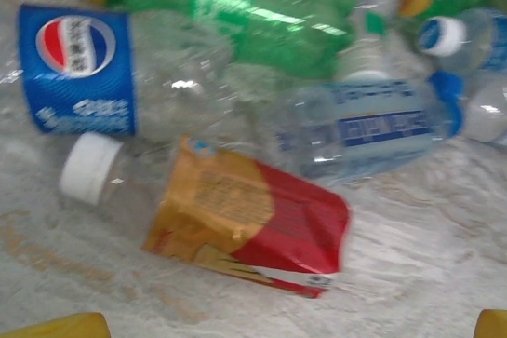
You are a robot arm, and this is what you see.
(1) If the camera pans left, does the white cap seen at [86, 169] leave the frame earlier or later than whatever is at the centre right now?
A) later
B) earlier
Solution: A
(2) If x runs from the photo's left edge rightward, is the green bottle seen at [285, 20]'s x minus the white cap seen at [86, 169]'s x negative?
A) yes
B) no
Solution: B
